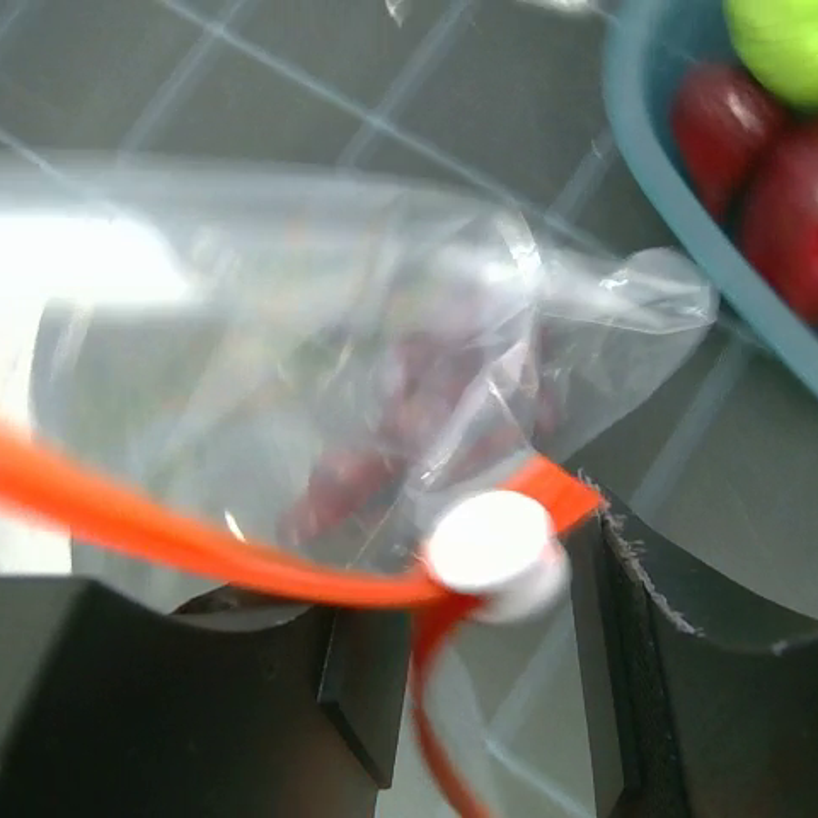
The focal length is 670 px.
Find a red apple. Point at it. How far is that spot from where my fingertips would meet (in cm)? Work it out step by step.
Where the fingertips would meet: pixel (492, 489), depth ≈ 14.9 cm
Red apple: pixel (725, 118), depth ≈ 27.2 cm
Forward = object depth − fingertip depth = 27.2 − 14.9 = 12.3 cm
Right of the fingertips ≈ 9.3 cm
Down from the fingertips ≈ -13.7 cm
Straight-line distance = √(forward² + right² + down²) = √(12.3² + 9.3² + (-13.7)²) = 20.6 cm
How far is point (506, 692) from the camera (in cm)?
28.9
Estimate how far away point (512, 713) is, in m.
0.287
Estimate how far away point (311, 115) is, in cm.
33.2
